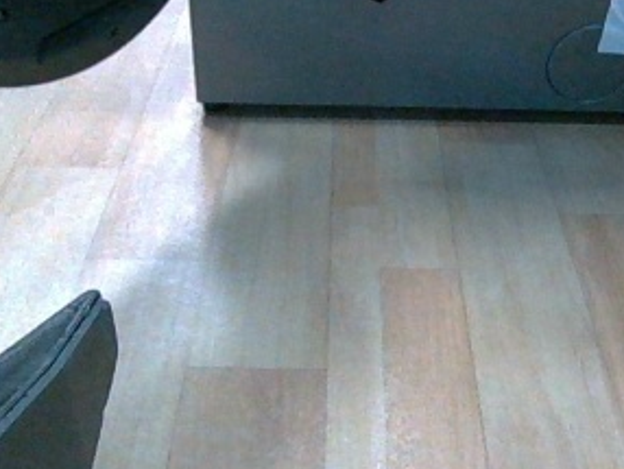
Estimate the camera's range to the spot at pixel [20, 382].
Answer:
The spot at pixel [20, 382] sits about 8.7 centimetres away.
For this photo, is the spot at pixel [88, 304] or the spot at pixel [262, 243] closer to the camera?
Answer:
the spot at pixel [88, 304]
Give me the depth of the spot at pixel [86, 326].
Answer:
I'd estimate 9.6 centimetres.
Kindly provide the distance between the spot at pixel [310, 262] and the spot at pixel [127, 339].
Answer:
About 20.5 centimetres, straight-line.
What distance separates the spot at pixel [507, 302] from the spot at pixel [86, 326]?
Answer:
~83.2 centimetres
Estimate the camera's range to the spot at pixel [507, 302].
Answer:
Depth: 89.4 centimetres.
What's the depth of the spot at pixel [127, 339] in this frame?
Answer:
84.5 centimetres from the camera.
